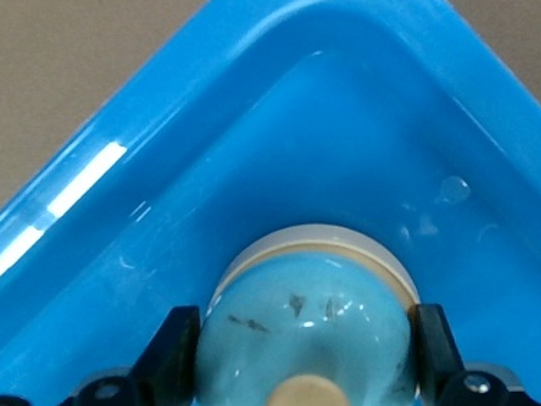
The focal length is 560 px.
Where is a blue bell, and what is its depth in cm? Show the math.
Pixel: (305, 349)
Edge pixels: (197, 346), (413, 346)
Span in the image = 413 - 197 = 216 px
Real span ≈ 5.3 cm
Depth = focal length * real span / span in the image = 560 * 5.3 / 216 = 13.7 cm
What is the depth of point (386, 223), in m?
0.165
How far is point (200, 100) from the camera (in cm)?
13.0
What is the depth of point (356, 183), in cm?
16.3
